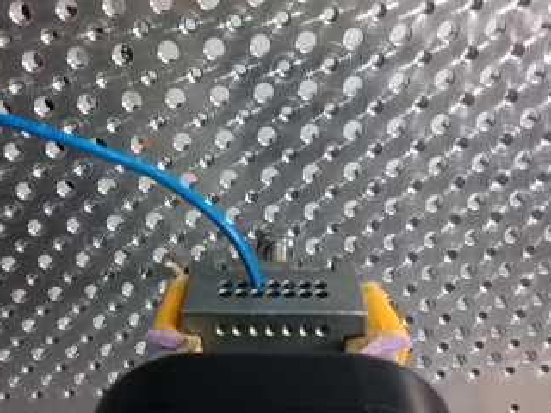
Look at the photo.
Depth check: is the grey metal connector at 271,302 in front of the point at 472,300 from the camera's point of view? Yes
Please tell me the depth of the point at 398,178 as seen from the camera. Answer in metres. Approx. 0.253 metres
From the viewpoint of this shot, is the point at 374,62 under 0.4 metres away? Yes
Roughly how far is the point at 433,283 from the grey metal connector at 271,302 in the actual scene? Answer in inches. Approx. 6.9 inches
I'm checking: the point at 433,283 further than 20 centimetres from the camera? Yes
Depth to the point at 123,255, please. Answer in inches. Approx. 10.7 inches
